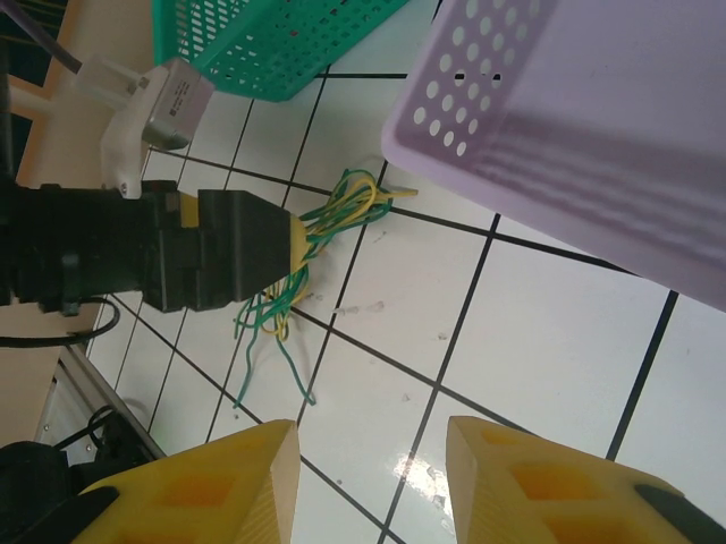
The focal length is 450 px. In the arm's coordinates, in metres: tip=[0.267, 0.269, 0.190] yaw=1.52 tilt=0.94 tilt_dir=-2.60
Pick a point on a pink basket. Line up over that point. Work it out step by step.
Pink basket: pixel (571, 116)
Spot straight below the gripper: (583, 414)
Offset right in the picture: about 0.018 m (as if seen from straight overhead; perspective puts the point's pixel left of the landing spot)
Offset up in the picture: about 0.163 m
Picture right, in the arm's axes = (cos(yaw), sin(yaw)) = (cos(1.52), sin(1.52)) = (0.051, 0.999)
Picture up, in the arm's axes = (-sin(yaw), cos(yaw)) = (-0.999, 0.051)
Move = offset right * picture right + offset up * picture up = 0.018 * (0.051, 0.999) + 0.163 * (-0.999, 0.051) = (-0.162, 0.026) m
Target = tip + move = (0.267, 0.269) + (-0.162, 0.026) = (0.105, 0.295) m
Distance to move = sqrt((-0.162)^2 + 0.026^2) = 0.164 m
Lined up to begin with (within 0.02 m)? 0.164 >= 0.02, so no
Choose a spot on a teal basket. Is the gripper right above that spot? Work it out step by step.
Teal basket: pixel (258, 48)
Spot straight below the gripper: (583, 414)
Offset right in the picture: about -0.170 m
Offset up in the picture: about 0.264 m
Picture right, in the arm's axes = (cos(yaw), sin(yaw)) = (cos(1.52), sin(1.52)) = (0.051, 0.999)
Picture up, in the arm's axes = (-sin(yaw), cos(yaw)) = (-0.999, 0.051)
Move = offset right * picture right + offset up * picture up = -0.170 * (0.051, 0.999) + 0.264 * (-0.999, 0.051) = (-0.272, -0.156) m
Target = tip + move = (0.267, 0.269) + (-0.272, -0.156) = (-0.005, 0.113) m
Distance to move = sqrt((-0.272)^2 + (-0.156)^2) = 0.314 m
Lined up (within 0.02 m)? 0.314 >= 0.02, so no
